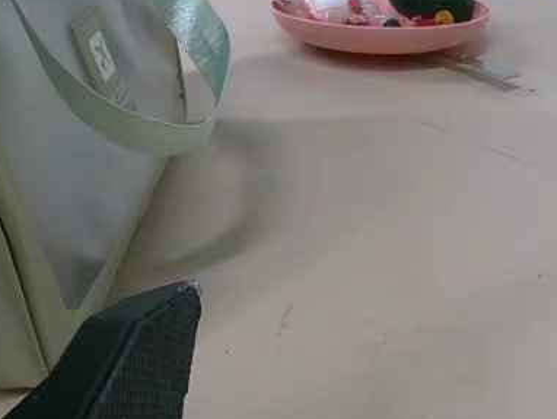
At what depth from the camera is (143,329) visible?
0.078 metres

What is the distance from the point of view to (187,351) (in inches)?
3.72

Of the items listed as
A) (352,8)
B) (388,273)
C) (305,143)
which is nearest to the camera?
(388,273)

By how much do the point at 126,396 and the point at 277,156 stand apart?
275 mm

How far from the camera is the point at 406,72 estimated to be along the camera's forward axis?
44.4cm

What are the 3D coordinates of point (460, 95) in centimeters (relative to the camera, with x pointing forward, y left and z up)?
(40.5, -13.0, 8.1)

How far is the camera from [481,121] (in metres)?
0.368

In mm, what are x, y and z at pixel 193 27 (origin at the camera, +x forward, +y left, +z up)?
(261, 36, 79)

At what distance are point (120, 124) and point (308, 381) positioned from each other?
0.106 m

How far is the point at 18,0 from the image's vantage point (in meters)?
0.154

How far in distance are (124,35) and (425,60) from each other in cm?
27.4

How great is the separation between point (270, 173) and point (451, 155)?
106mm

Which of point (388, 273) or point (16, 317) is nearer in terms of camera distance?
point (16, 317)

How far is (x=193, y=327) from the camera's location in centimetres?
9.9

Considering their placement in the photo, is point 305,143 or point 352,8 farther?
point 352,8

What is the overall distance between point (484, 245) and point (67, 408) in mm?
226

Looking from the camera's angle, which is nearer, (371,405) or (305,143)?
(371,405)

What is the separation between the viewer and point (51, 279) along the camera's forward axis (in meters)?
0.186

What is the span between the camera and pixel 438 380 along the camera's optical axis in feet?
0.639

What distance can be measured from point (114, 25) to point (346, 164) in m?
0.140

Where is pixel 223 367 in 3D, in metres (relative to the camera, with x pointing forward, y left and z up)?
(0.209, 0.019, -0.057)

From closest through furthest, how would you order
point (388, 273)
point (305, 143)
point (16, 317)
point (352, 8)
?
1. point (16, 317)
2. point (388, 273)
3. point (305, 143)
4. point (352, 8)

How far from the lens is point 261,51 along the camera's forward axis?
494 mm
